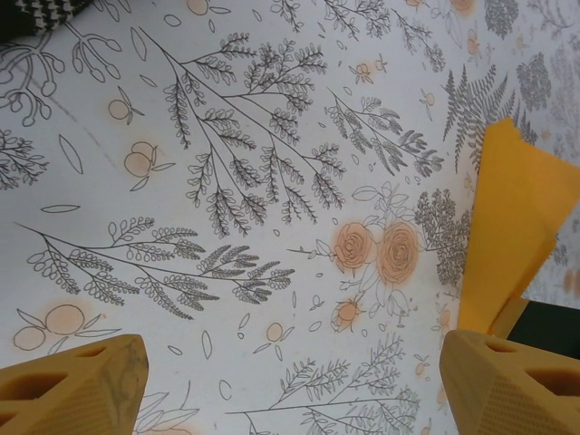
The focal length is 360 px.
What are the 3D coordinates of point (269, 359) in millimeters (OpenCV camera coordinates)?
(-8, 69, 174)

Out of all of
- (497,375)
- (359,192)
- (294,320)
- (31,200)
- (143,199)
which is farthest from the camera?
(359,192)

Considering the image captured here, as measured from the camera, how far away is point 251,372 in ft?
0.554

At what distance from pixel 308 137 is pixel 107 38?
0.312 ft

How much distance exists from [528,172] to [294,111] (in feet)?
0.652

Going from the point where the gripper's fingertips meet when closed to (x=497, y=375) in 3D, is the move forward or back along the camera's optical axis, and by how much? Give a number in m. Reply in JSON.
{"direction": "back", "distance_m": 0.024}

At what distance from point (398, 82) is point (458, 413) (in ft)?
0.610

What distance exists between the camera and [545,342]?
8.39 inches

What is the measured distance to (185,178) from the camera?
0.475 feet

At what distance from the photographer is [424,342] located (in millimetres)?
250

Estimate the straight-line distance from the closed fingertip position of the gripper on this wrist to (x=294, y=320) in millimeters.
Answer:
90

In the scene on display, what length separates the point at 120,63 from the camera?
0.420 feet

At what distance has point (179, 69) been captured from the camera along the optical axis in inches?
5.54

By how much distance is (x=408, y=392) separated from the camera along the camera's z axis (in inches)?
9.56

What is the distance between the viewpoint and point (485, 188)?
0.274 m

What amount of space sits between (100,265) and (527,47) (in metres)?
0.377

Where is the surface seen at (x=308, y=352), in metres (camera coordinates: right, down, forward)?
(0.012, 0.071, 0.189)

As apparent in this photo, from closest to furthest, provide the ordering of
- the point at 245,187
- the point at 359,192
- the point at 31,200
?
the point at 31,200 < the point at 245,187 < the point at 359,192

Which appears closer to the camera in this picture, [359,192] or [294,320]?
[294,320]

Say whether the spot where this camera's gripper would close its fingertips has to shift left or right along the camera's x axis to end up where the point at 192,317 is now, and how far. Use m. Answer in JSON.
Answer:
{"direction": "left", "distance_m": 0.041}

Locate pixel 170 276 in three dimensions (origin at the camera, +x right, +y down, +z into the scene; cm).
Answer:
(-4.7, 2.4, 14.4)

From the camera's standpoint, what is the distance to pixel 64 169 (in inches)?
4.75

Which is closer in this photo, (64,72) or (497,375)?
(497,375)

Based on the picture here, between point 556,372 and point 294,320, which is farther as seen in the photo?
point 294,320

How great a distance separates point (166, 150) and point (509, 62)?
30.1cm

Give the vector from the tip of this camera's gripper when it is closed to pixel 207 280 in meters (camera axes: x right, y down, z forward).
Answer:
(-0.036, -0.008, 0.060)
